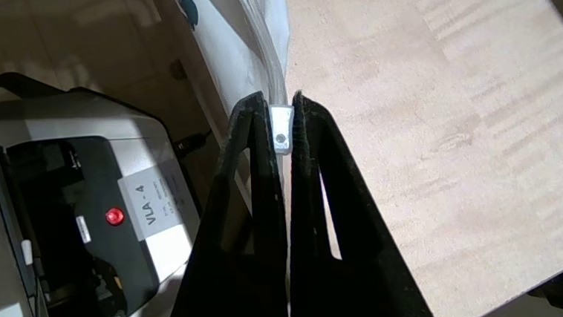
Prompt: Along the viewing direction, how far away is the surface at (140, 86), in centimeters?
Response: 104.4 cm

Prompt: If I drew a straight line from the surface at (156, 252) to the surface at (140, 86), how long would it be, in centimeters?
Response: 45.5 cm

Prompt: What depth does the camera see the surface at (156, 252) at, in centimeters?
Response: 73.2 cm

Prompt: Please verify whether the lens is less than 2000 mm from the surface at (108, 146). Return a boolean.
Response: true

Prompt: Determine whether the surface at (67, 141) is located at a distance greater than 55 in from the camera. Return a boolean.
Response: false

